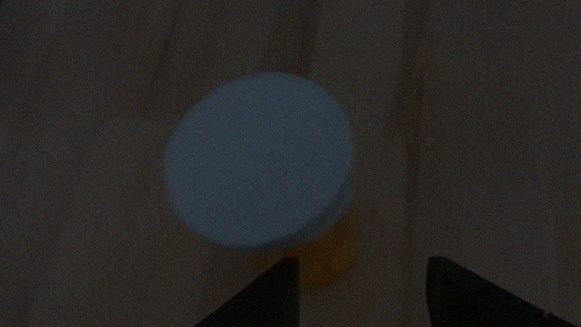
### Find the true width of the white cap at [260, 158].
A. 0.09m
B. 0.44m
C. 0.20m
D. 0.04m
D.

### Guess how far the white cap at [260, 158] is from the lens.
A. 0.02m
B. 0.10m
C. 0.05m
B.

